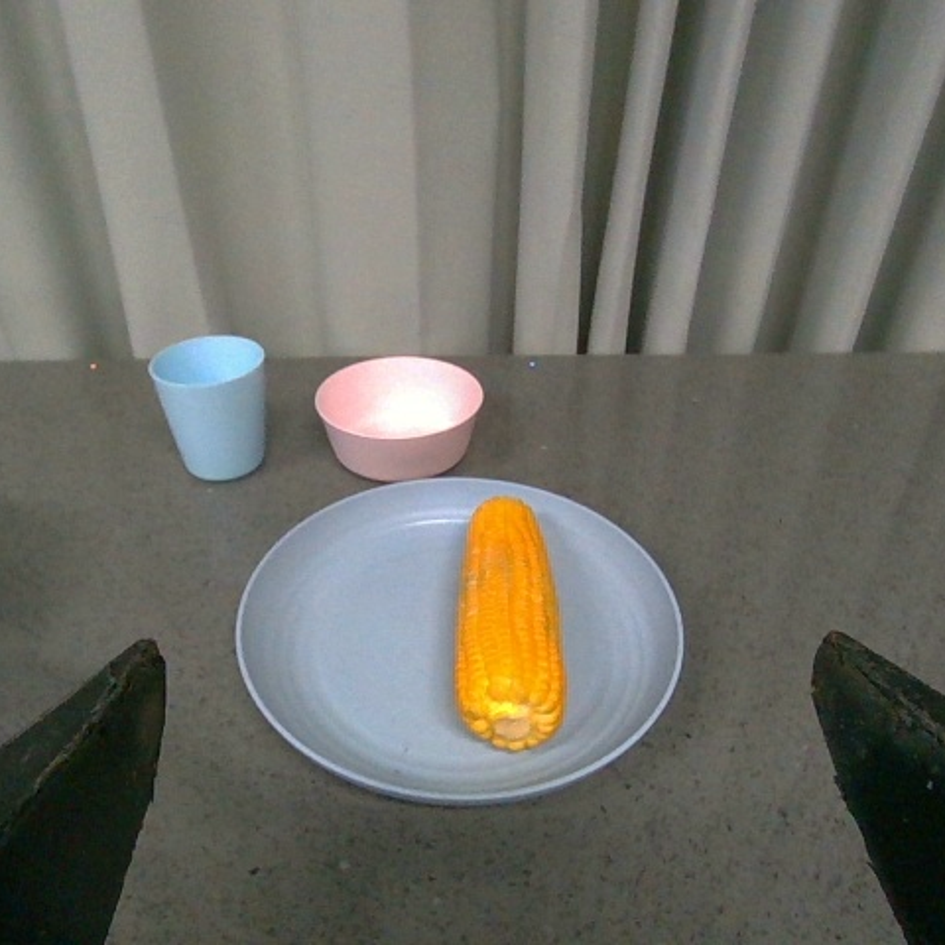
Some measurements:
Does the corn sit on the left-hand side of the gripper in this picture? Write 1 for yes and 0 for no.
0
Lateral shift needed to align the end effector with the cup at [205, 408]? Round it. Don't use digits.
left six inches
If the gripper moves 20 inches in the direction it points, is it still short of the plate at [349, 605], or not? Write 1 for yes and 0 for no.
0
Still short of the cup at [205, 408] after the jaws advance 10 inches straight ahead? Write 1 for yes and 0 for no.
1
What's the forward offset of the corn from the fingertips along the tool axis? Round it. Don't use digits.
seven inches
vertical offset, wrist-cam image, gripper line to the corn
Round it. Don't use digits.
down seven inches
Which way is the plate from the fingertips, left or right, and how far? Round it. Don't use digits.
left two inches
